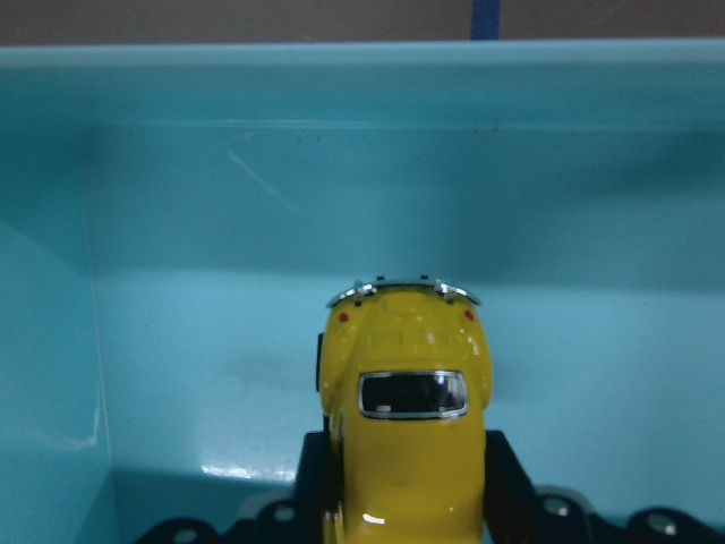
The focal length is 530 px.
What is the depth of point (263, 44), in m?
0.20
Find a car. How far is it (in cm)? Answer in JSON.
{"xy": [406, 374], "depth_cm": 13.0}
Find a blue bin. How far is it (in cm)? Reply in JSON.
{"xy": [195, 193], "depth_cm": 21.7}
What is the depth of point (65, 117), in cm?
20.1
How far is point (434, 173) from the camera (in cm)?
20.2
